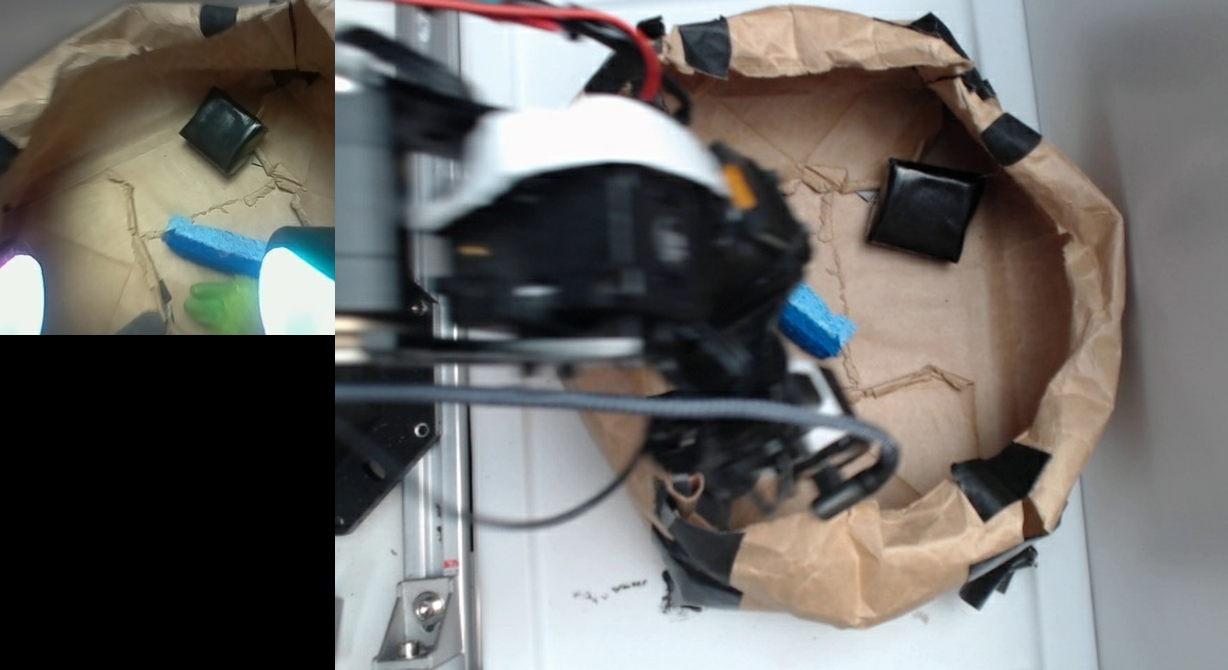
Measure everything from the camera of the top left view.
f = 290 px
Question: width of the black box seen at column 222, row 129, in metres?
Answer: 0.048 m

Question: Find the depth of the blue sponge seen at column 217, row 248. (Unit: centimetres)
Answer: 16.4 cm

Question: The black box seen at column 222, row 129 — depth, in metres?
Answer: 0.194 m

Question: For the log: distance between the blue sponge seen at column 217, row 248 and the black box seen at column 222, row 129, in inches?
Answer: 3.1 in

